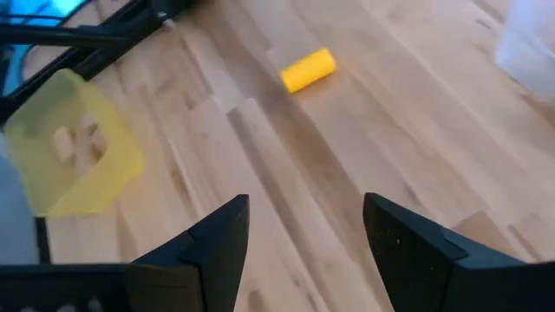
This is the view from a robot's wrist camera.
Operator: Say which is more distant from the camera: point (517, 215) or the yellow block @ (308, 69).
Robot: The yellow block @ (308, 69), it's more distant.
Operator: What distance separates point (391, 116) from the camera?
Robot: Approximately 12.1 in.
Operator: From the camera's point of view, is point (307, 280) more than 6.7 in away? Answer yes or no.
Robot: Yes.
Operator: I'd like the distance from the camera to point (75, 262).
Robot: Looks like 14.8 in.
